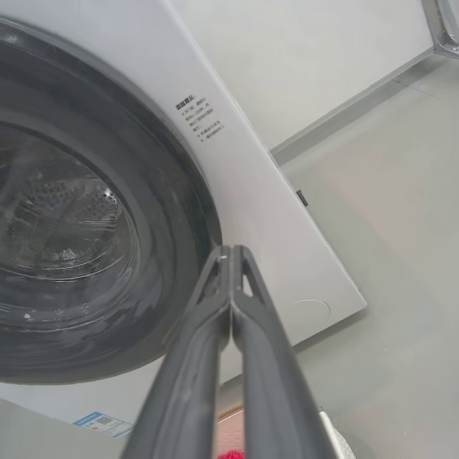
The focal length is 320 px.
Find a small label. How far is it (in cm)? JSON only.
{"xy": [194, 109], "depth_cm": 31.5}
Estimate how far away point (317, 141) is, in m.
1.044
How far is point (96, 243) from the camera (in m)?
0.446
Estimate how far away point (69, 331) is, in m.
0.458
